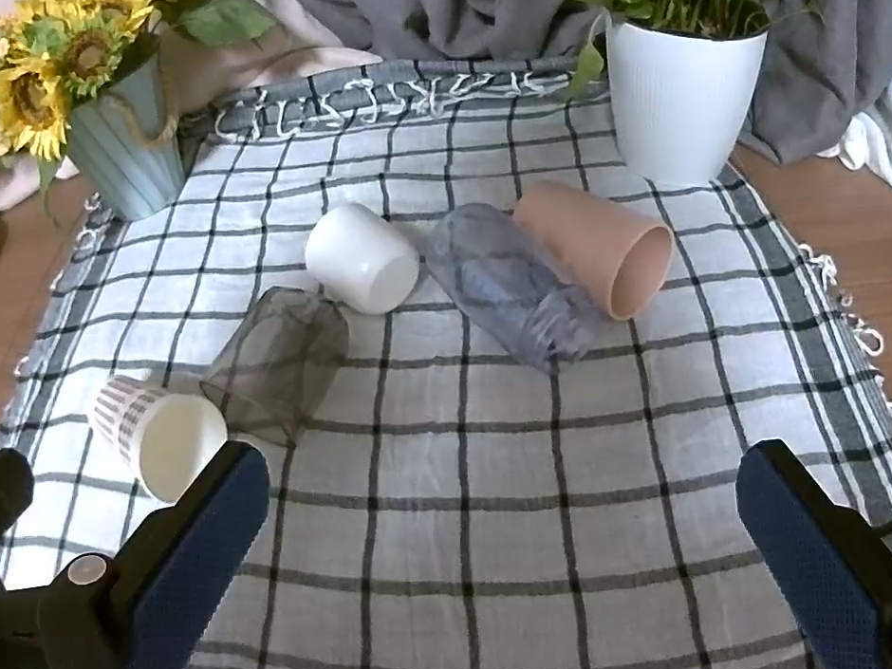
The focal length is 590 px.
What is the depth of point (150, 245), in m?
0.510
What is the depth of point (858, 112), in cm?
49.0
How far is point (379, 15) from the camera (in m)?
0.564
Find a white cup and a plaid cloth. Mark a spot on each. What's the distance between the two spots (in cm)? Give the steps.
White cup: pixel (362, 263), depth ≈ 39.6 cm
Plaid cloth: pixel (494, 558), depth ≈ 30.0 cm
Gap across the image ≈ 19.0 cm
Depth gap = 39.6 − 30.0 = 9.6 cm
Distance = √(gap across the image² + depth gap²) = √(19.0² + 9.6²) = 21.3 cm
